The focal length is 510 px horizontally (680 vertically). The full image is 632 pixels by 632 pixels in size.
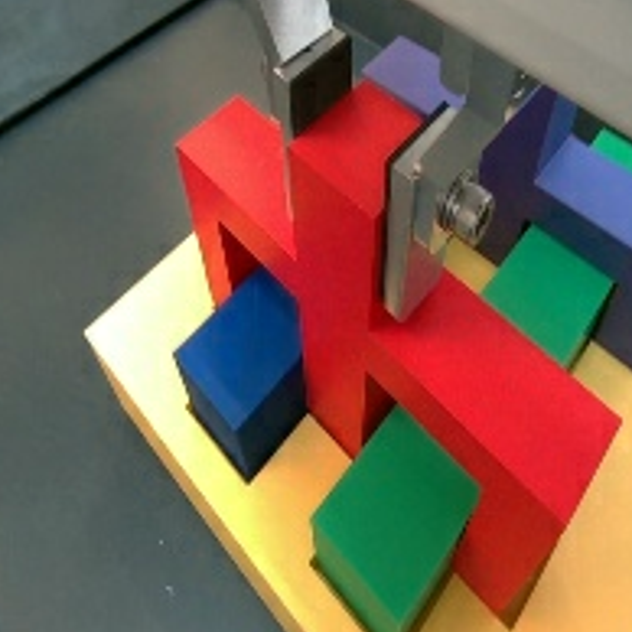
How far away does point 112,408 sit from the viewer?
0.916ft

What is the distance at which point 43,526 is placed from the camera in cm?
25.0

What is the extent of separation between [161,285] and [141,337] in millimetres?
23

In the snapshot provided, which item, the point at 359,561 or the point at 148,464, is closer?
the point at 359,561

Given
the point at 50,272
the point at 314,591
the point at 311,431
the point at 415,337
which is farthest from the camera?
the point at 50,272

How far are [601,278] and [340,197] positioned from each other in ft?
0.433

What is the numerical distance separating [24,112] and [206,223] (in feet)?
0.976

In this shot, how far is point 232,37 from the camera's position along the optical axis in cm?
44.5

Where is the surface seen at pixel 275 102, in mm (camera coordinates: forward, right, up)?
(133, -10, 41)

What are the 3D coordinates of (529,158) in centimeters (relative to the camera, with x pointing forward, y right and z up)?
(20.2, 8.6, 4.7)

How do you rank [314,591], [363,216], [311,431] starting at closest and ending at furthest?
[363,216] → [314,591] → [311,431]

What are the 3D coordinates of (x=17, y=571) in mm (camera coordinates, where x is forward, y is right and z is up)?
(240, -141, -91)

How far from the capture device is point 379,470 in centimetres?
16.6

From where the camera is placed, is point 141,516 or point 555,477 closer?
point 555,477

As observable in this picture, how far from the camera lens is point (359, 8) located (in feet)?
1.413

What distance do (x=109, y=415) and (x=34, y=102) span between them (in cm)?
23.8

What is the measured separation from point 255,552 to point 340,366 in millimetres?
62

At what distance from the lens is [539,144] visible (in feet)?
0.643

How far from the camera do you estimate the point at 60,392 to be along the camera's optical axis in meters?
0.286

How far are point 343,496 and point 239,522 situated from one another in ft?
0.159

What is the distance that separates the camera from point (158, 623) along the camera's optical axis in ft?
0.737

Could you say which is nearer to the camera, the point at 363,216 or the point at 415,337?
the point at 363,216

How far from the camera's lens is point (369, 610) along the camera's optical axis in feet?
0.523
